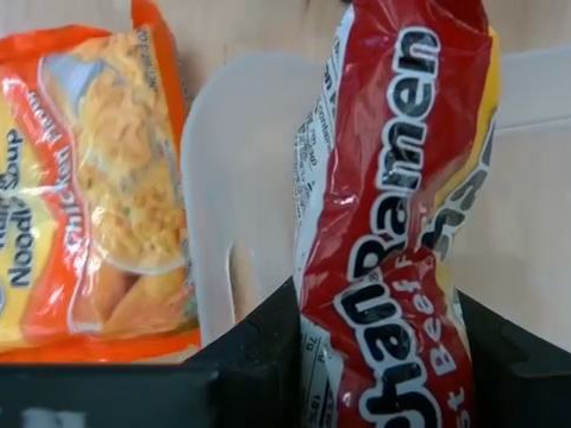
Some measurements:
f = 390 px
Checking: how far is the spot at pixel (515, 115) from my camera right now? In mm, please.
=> From where the picture was taken, the spot at pixel (515, 115) is about 147 millimeters away.
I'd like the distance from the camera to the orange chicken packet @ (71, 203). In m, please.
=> The camera is separated from the orange chicken packet @ (71, 203) by 0.161 meters.
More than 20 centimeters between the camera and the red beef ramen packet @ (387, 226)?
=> No.
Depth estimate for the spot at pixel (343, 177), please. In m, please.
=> Measured from the camera, the spot at pixel (343, 177) is 0.068 meters away.
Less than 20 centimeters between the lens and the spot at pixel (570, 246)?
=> Yes.
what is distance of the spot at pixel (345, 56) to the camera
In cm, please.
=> The distance from the camera to the spot at pixel (345, 56) is 7.1 centimeters.
